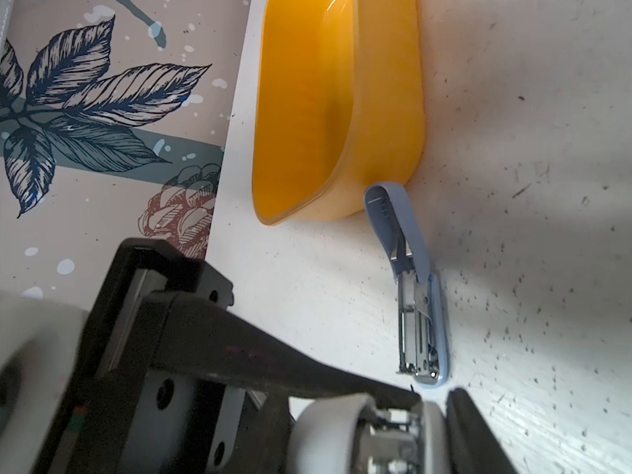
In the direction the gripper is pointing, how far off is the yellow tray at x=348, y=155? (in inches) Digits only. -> 5.4
